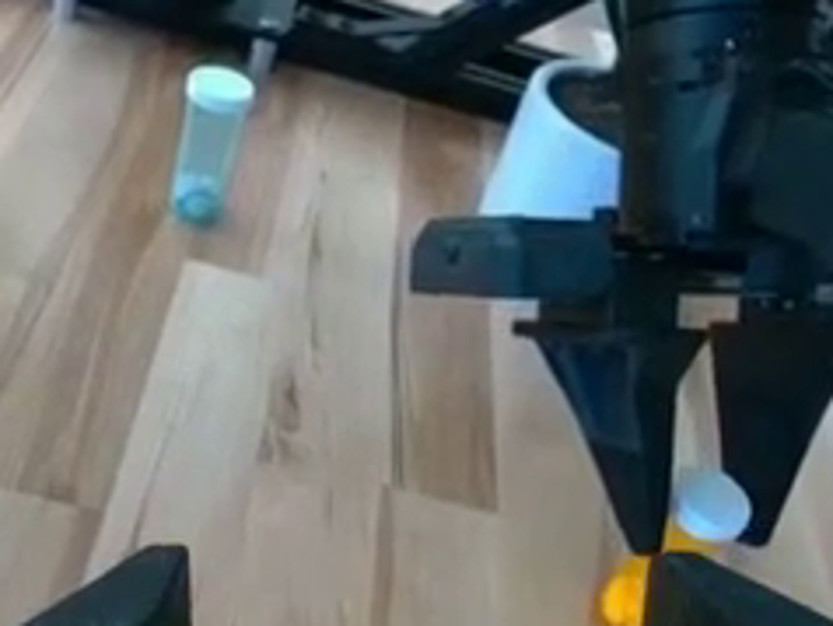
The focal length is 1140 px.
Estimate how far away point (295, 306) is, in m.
0.466
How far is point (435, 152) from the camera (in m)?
0.597
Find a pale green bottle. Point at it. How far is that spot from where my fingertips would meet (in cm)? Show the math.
Where the fingertips would meet: pixel (442, 606), depth ≈ 11.0 cm
Pale green bottle: pixel (215, 145), depth ≈ 46.9 cm
Forward = object depth - fingertip depth = 46.9 - 11.0 = 35.9 cm
Right of the fingertips ≈ -6.1 cm
Down from the fingertips ≈ -12.8 cm
Straight-line distance = √(forward² + right² + down²) = √(35.9² + (-6.1)² + (-12.8)²) = 38.6 cm
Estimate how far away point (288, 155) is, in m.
0.553
